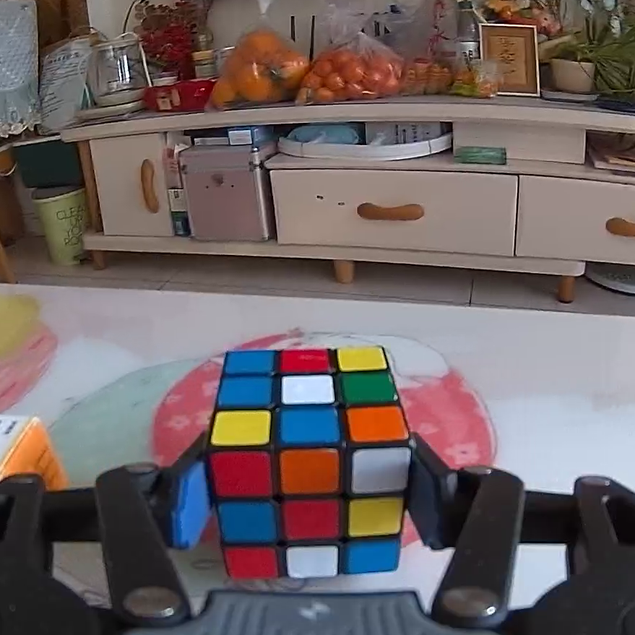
Width across the colour cube, please. -> 4.5 centimetres
How far back from the lens is the colour cube? -> 11.4 centimetres
